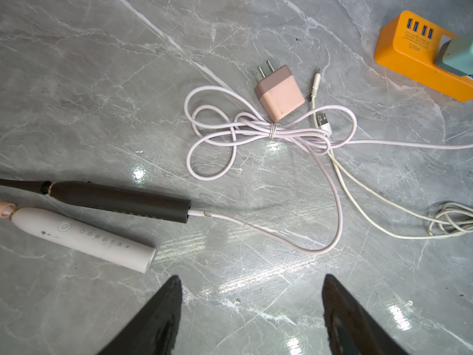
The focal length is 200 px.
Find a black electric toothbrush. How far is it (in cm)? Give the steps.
Position in the image: (118, 200)
Edges: (89, 207), (93, 183)
Apparent size = √((93 - 89)² + (207 - 183)²) = 24 px
Actual size ≈ 2.4 cm
Depth = focal length · actual size / apparent size = 200 · 2.4 / 24 = 20.0 cm
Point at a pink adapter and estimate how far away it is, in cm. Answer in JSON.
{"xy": [278, 92], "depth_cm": 22.5}
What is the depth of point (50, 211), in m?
0.208
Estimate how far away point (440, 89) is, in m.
0.282
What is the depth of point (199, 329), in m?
0.244
